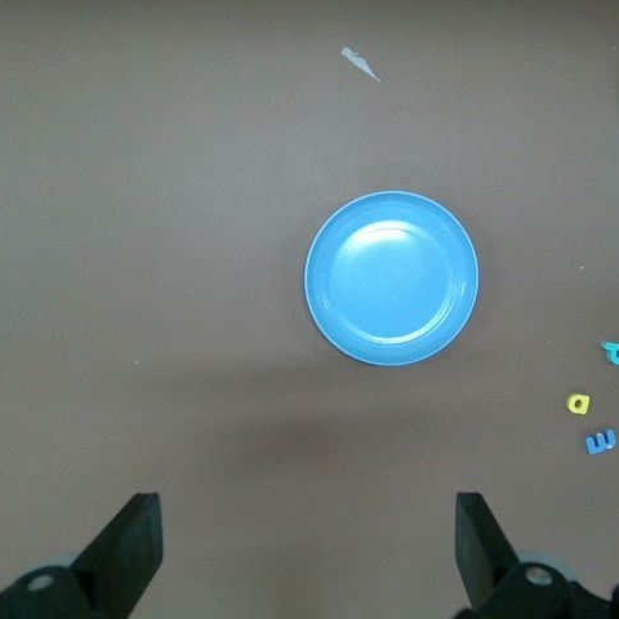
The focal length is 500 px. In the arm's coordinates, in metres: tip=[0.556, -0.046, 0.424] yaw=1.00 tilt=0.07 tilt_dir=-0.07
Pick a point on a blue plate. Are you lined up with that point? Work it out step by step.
Blue plate: pixel (391, 277)
Where the gripper would land: (321, 317)
Gap right in the image ≈ 0.082 m
Gap up in the image ≈ 0.042 m
Image right, in the arm's axes = (cos(yaw), sin(yaw)) = (cos(1.00), sin(1.00)) = (0.540, 0.841)
Image up, in the arm's axes = (-sin(yaw), cos(yaw)) = (-0.841, 0.540)
Move = gap right × image right + gap up × image up = 0.082 × (0.540, 0.841) + 0.042 × (-0.841, 0.540) = (0.009, 0.092) m
Goal = tip + move = (0.556, -0.046) + (0.009, 0.092) = (0.565, 0.046) m
Length of the move = √(0.009² + 0.092²) = 0.092 m
Lined up (within 0.02 m)? 0.092 ≥ 0.02, so no
